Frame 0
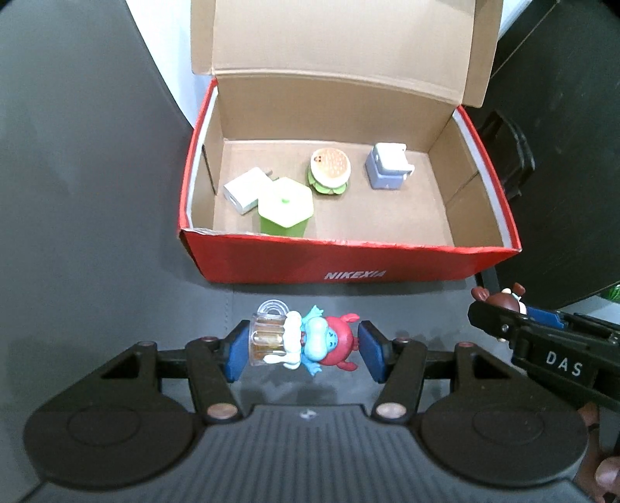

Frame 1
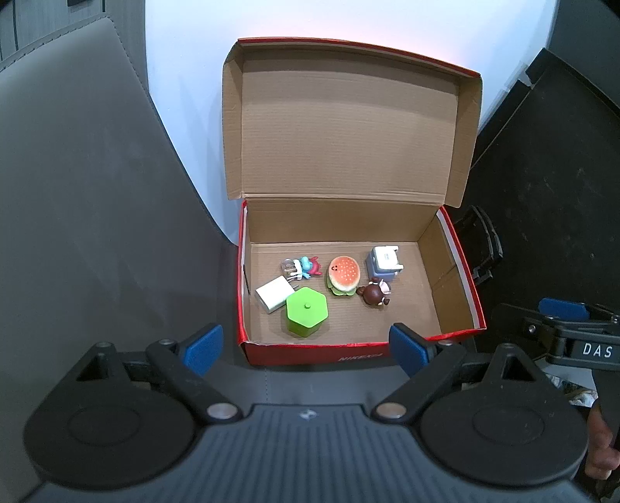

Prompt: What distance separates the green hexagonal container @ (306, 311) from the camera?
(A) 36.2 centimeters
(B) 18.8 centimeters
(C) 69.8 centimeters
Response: (A)

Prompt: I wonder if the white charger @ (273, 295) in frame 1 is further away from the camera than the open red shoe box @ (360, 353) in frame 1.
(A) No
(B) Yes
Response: (B)

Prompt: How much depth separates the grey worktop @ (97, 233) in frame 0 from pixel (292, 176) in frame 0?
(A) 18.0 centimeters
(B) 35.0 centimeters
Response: (A)

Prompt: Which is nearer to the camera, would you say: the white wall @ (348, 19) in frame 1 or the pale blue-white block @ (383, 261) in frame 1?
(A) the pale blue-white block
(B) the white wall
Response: (B)

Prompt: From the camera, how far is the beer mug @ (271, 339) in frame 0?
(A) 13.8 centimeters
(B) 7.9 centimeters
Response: (A)

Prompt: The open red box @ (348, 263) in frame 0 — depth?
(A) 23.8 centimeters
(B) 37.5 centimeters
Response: (A)

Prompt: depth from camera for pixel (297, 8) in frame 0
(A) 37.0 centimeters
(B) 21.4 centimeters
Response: (B)

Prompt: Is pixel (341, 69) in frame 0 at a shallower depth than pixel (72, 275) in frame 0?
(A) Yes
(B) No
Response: (B)

